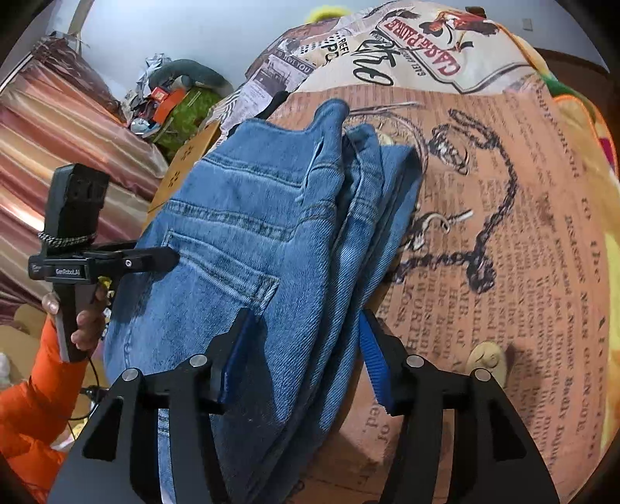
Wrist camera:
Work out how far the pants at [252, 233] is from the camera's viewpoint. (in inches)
around 6.0 inches
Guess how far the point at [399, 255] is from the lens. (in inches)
around 5.9 inches
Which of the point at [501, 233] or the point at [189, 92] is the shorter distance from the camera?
the point at [501, 233]
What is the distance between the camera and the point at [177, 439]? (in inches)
around 1.6 inches
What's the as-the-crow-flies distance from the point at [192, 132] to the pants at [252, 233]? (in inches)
around 65.3 inches
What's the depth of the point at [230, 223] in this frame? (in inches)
around 6.4 inches
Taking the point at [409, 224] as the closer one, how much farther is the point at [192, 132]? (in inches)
around 47.4 inches
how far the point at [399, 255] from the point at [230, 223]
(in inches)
around 4.7 inches
